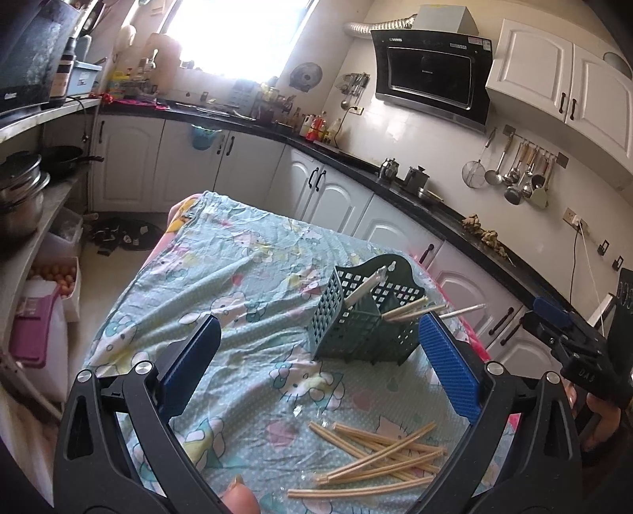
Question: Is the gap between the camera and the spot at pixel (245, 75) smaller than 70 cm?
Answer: No.

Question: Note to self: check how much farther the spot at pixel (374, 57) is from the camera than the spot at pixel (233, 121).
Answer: 29 cm.

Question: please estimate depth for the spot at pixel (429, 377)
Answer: 37 cm.

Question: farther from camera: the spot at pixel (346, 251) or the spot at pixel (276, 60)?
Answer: The spot at pixel (276, 60).

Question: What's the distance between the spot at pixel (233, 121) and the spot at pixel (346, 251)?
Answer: 120 cm.

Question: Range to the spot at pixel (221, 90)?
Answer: 150 cm.

